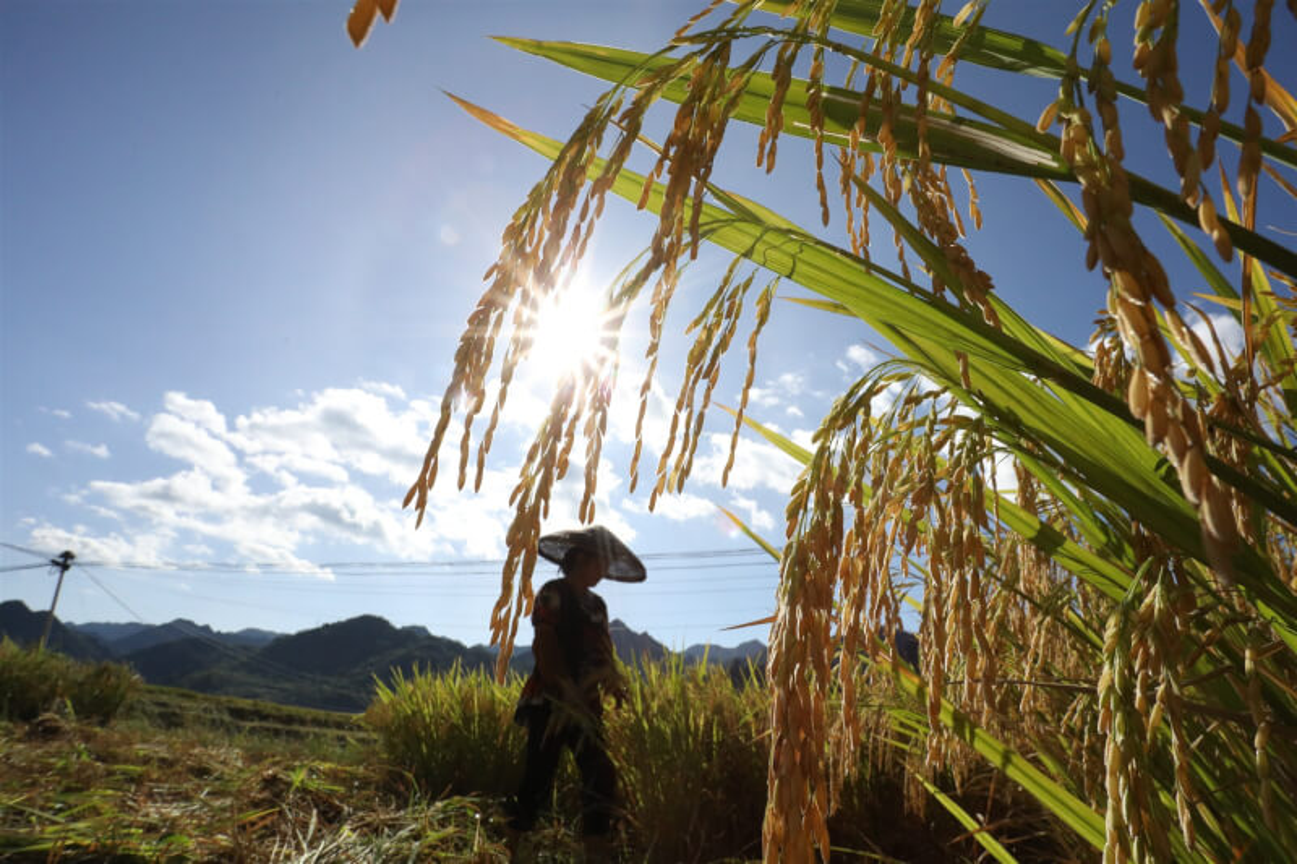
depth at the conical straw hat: 4.3 m
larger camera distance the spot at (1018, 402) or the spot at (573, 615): the spot at (573, 615)
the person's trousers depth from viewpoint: 3.8 m
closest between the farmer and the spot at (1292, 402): the spot at (1292, 402)
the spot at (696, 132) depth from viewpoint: 1.2 m
